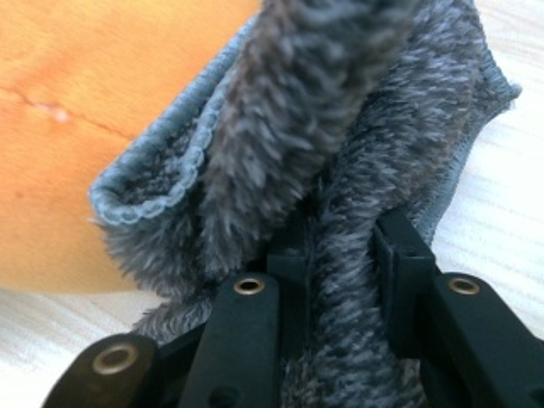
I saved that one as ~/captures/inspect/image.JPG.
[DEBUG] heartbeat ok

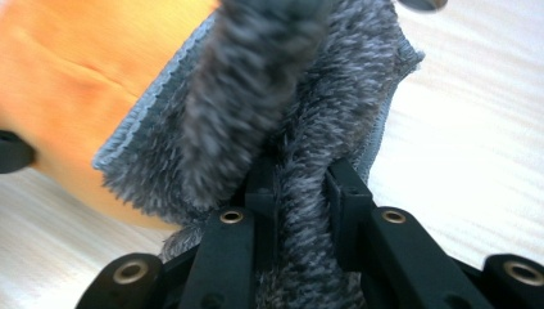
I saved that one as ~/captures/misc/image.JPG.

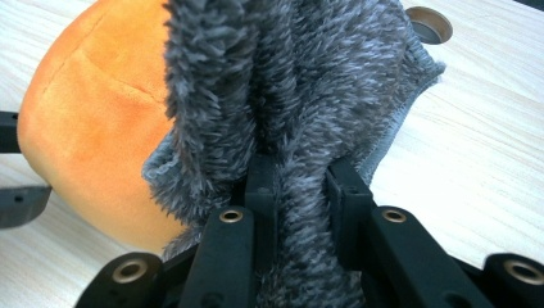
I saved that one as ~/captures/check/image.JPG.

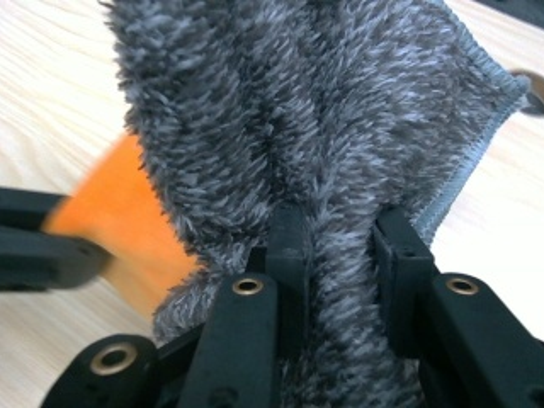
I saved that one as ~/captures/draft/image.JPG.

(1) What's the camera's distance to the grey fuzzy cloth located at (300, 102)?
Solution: Around 86 millimetres.
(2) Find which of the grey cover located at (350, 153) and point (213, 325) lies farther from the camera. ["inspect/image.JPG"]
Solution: The grey cover located at (350, 153), I'd say.
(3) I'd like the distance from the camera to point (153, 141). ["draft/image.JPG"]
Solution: 81 millimetres.
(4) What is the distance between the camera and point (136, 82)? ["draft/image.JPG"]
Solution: The camera is 76 millimetres from point (136, 82).
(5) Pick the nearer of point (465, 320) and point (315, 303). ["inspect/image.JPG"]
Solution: Point (465, 320) is closer.
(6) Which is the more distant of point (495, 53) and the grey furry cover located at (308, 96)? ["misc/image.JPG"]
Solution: Point (495, 53) is deeper.
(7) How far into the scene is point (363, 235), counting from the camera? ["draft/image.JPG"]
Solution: It's 86 millimetres away.
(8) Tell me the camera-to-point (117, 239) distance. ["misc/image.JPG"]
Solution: Around 165 millimetres.
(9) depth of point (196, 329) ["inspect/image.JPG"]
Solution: Close to 73 millimetres.
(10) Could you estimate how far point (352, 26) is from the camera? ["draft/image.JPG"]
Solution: It's roughly 90 millimetres from the lens.
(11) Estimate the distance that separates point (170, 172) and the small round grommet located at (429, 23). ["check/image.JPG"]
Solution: ~296 millimetres
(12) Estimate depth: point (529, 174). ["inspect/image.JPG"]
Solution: Approximately 148 millimetres.
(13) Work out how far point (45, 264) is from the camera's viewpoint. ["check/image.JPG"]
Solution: 164 millimetres.
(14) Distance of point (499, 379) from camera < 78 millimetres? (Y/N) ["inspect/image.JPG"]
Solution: Y
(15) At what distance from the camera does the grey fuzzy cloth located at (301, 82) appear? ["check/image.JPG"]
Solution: Estimated at 94 millimetres.
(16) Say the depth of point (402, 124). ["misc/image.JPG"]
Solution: Maybe 198 millimetres.
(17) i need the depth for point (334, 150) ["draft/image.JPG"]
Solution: 92 millimetres.
